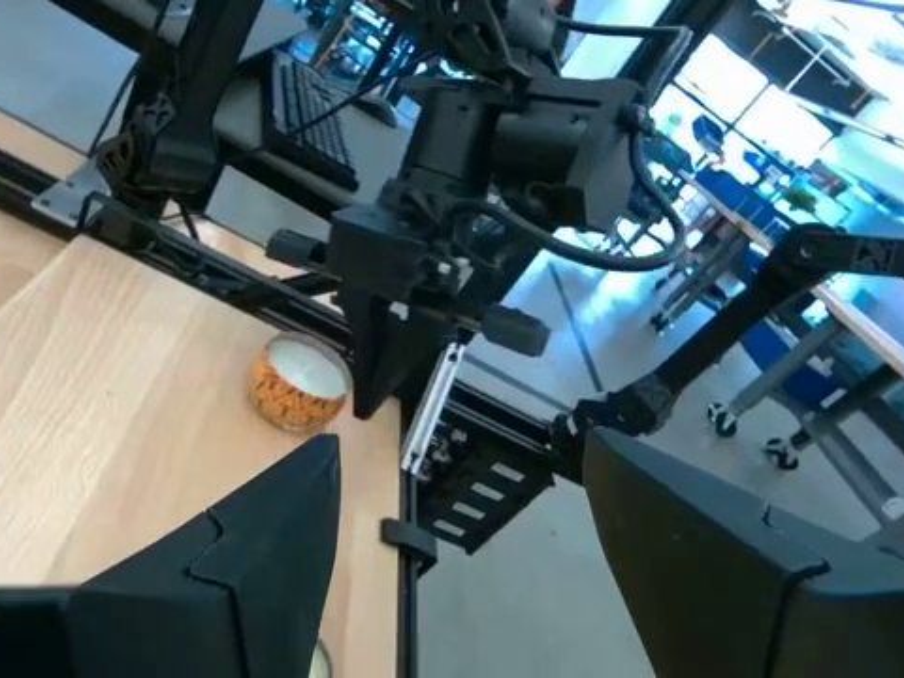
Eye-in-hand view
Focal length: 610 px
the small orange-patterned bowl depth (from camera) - 36 cm.
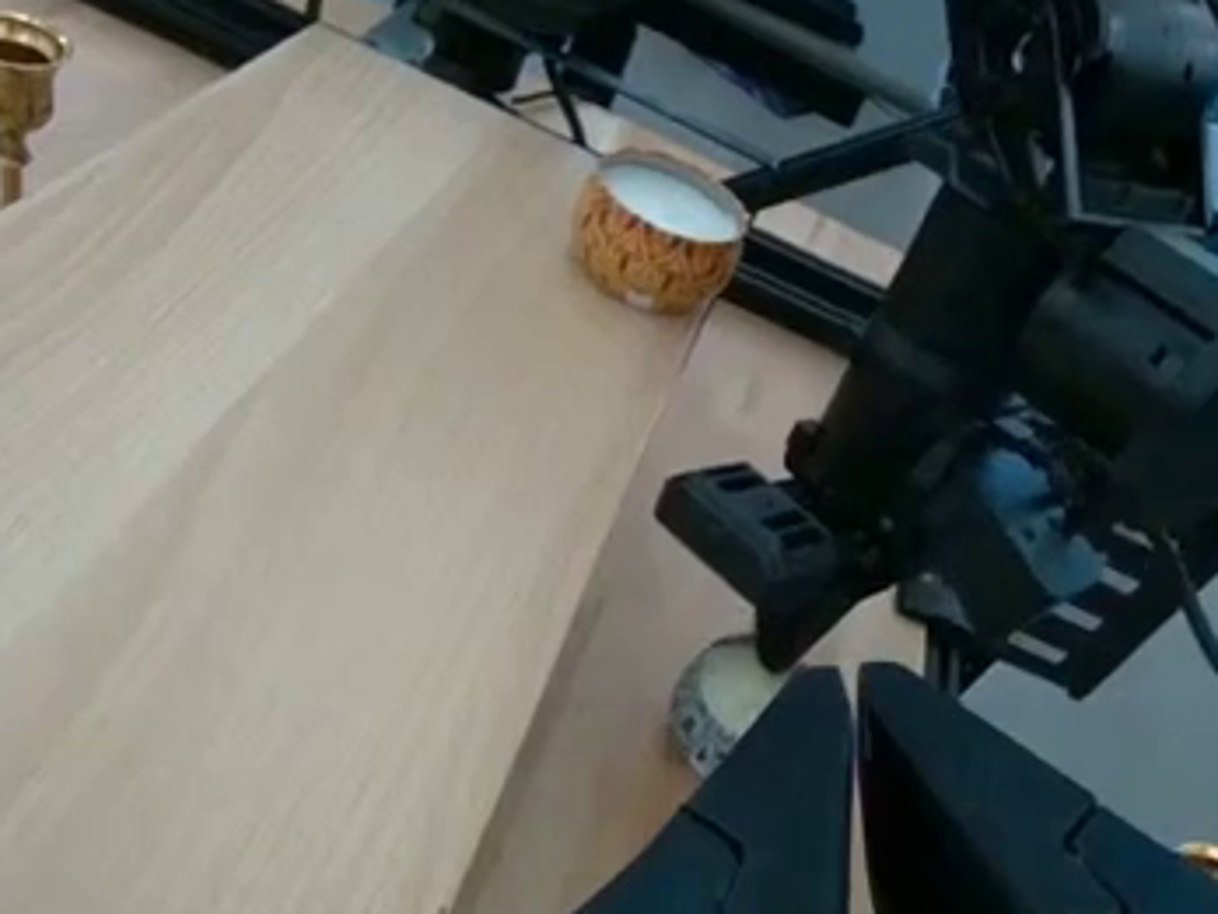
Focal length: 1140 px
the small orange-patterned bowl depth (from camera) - 40 cm.
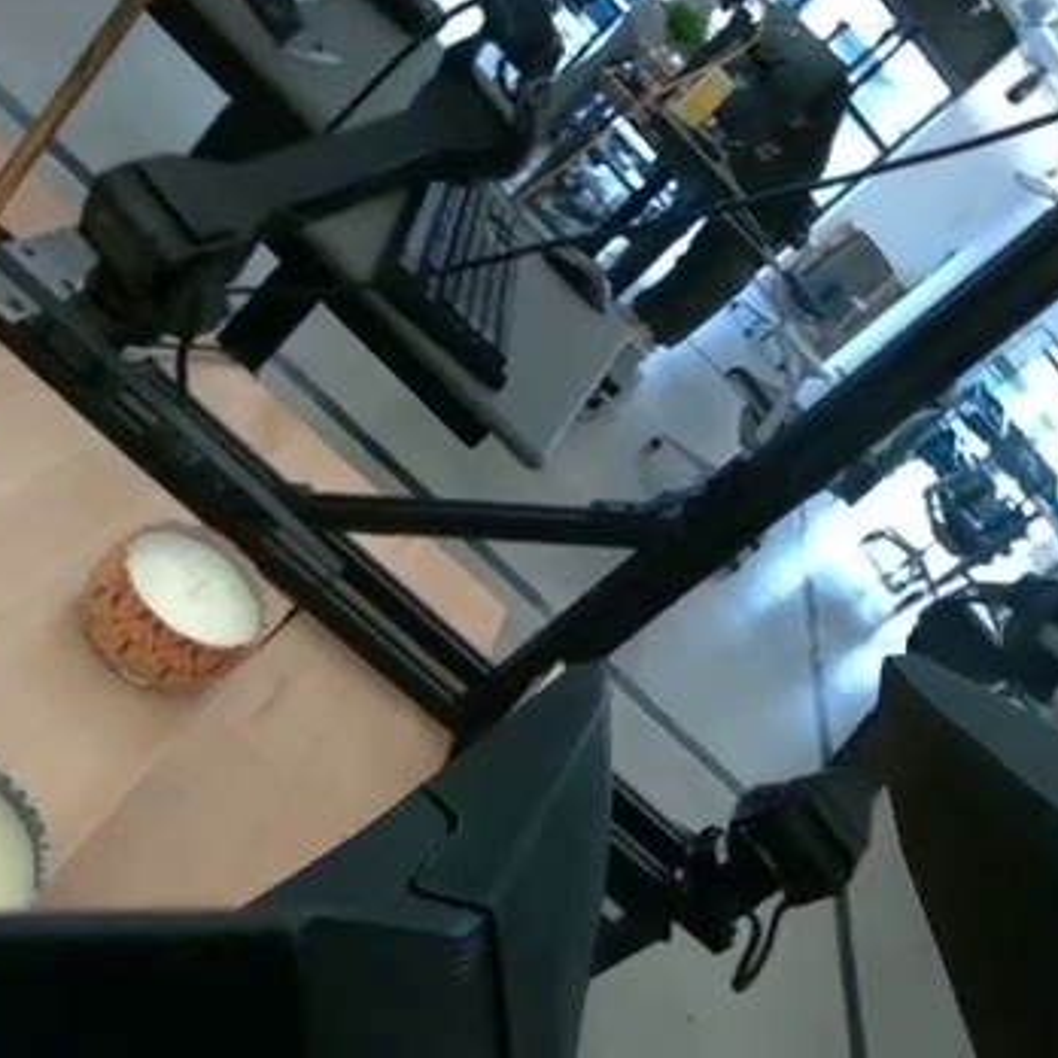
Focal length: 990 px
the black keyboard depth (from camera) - 111 cm.
